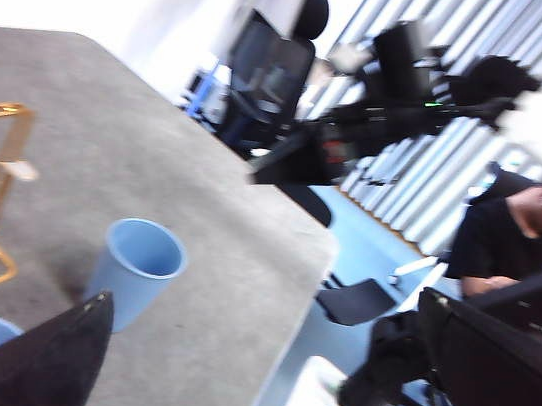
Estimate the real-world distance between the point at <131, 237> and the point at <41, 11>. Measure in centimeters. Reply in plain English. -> The point at <131, 237> and the point at <41, 11> sit about 67.5 centimeters from each other.
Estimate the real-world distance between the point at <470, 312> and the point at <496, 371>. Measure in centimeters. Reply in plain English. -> The point at <470, 312> and the point at <496, 371> sit about 1.8 centimeters from each other.
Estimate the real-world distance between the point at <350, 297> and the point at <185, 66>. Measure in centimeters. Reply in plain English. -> The point at <350, 297> and the point at <185, 66> sit about 97.7 centimeters from each other.
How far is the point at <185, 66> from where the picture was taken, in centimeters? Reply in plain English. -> The distance between the lens and the point at <185, 66> is 159.3 centimeters.
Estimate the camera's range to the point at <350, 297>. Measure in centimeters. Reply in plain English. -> The depth of the point at <350, 297> is 152.0 centimeters.
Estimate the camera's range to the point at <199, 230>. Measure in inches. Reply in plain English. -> The point at <199, 230> appears at a camera distance of 28.5 inches.
